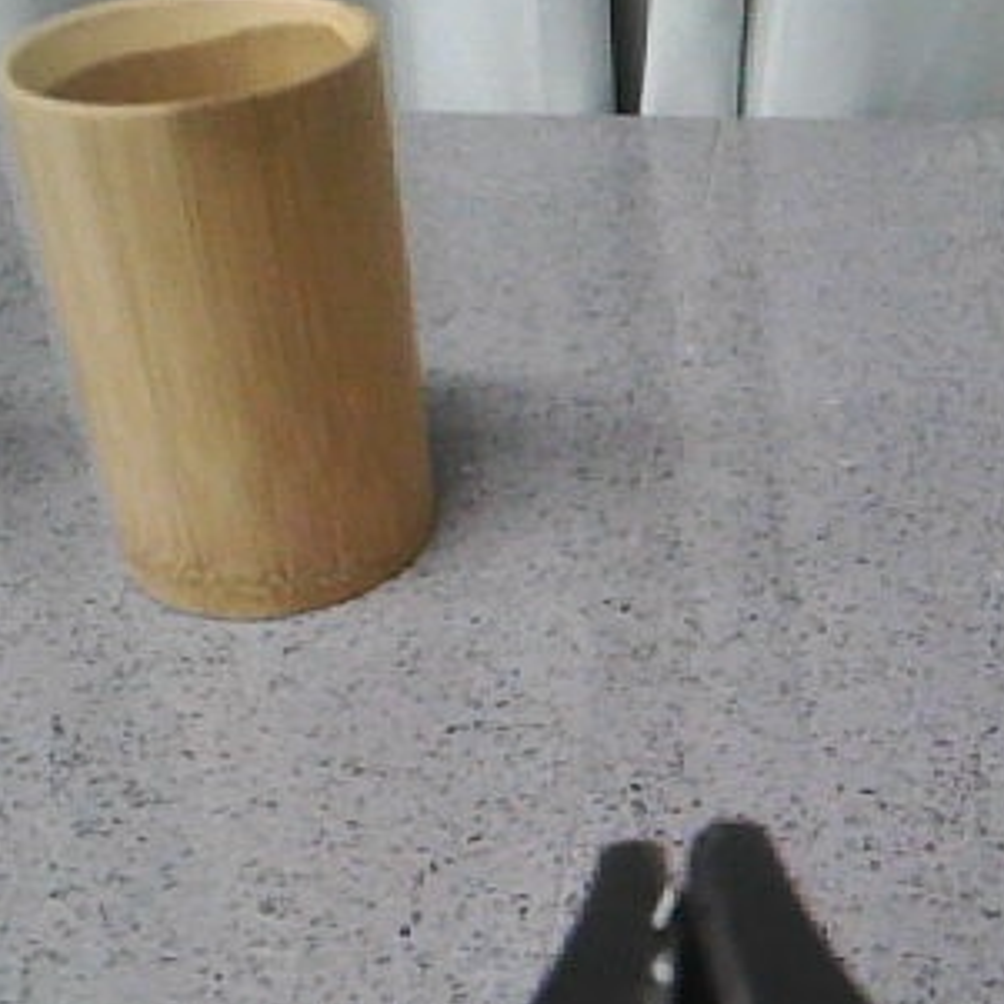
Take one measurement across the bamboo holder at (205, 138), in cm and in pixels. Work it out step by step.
True span ≈ 7.5 cm
Opposite edges: (61, 326), (404, 277)
Span in pixels = √((404 − 61)² + (326 − 277)²) = 346 px
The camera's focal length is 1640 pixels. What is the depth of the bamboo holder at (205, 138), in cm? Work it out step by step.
Depth = focal length × true span / span in pixels = 1640 × 7.5 / 346 = 35.5 cm
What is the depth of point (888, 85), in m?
0.674
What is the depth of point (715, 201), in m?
0.601
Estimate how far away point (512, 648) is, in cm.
38.4
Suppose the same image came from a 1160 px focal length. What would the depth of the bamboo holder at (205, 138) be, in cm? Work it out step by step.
Depth = focal length × true span / span in pixels = 1160 × 7.5 / 346 = 25.1 cm
